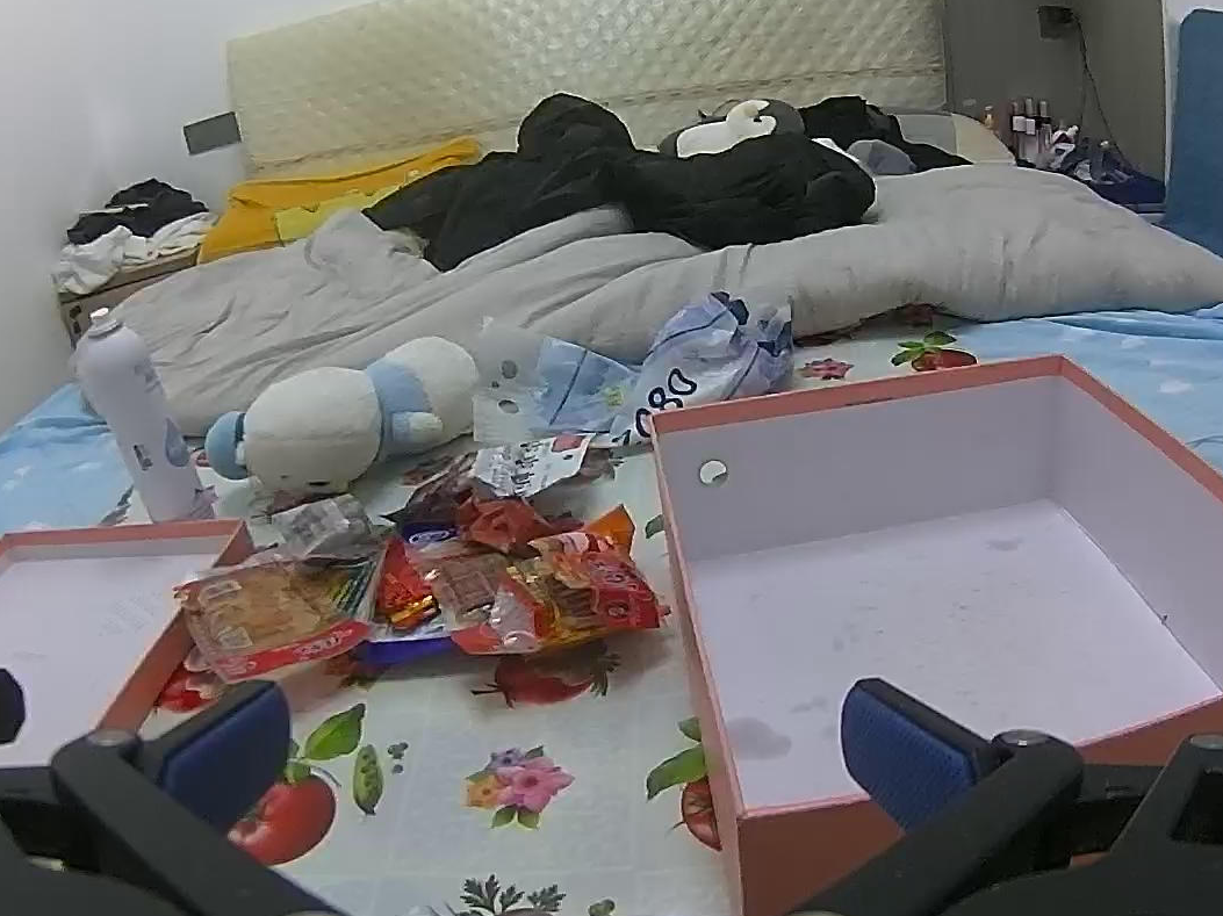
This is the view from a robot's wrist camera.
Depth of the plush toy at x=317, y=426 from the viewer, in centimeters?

71.6

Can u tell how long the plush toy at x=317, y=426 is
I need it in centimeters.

25.8

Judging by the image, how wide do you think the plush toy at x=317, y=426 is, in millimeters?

99

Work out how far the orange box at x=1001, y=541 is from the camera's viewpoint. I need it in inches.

21.5

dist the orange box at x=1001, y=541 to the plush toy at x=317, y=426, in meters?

0.551

